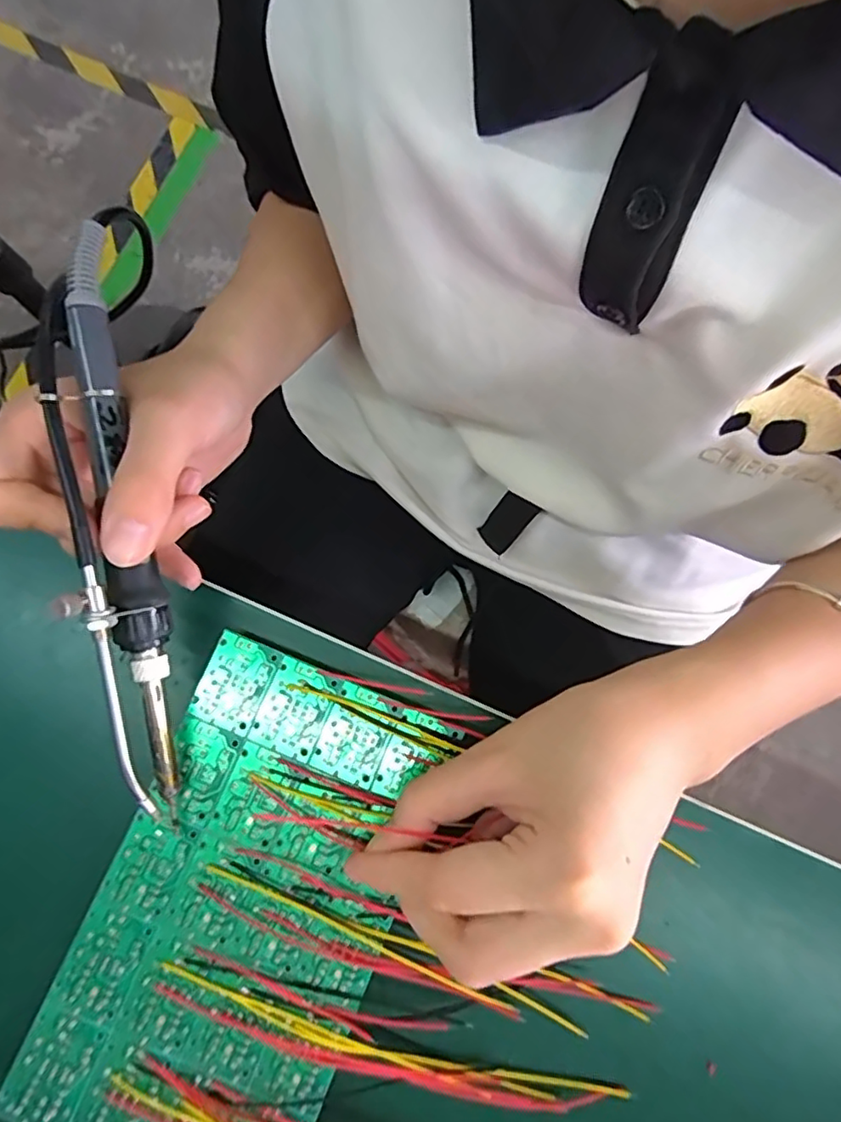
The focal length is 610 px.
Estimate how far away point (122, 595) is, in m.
0.193
